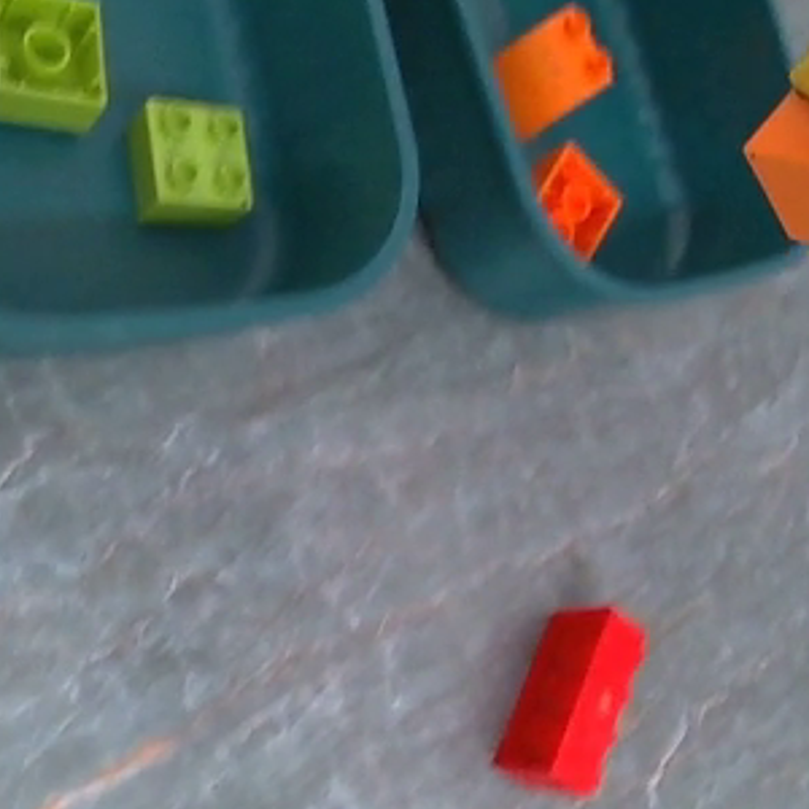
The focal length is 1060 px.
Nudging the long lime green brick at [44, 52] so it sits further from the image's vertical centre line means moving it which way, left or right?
left
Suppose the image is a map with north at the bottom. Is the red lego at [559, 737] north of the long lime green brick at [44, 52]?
yes
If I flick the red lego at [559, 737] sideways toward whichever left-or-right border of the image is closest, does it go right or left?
right
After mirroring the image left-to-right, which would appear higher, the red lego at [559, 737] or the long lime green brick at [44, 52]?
the long lime green brick
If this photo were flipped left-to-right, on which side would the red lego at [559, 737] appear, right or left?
left
